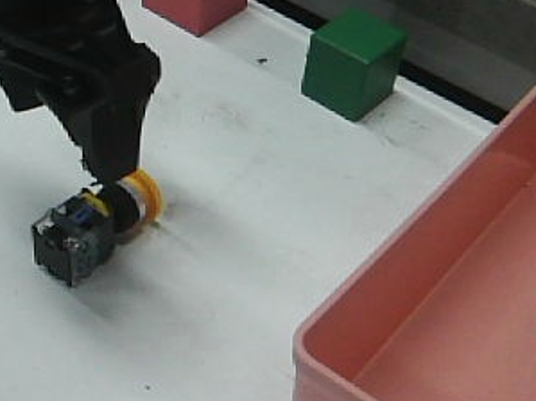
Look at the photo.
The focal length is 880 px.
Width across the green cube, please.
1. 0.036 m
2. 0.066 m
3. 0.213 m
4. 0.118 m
2.
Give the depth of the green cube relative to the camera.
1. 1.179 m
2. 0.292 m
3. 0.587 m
3.
